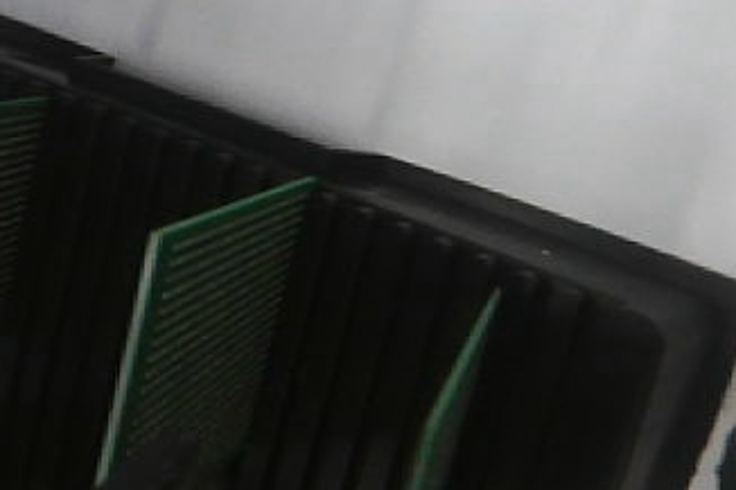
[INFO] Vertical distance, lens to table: 23 cm
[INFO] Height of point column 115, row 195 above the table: 3 cm
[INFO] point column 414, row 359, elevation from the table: 3 cm
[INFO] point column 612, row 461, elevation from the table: 3 cm
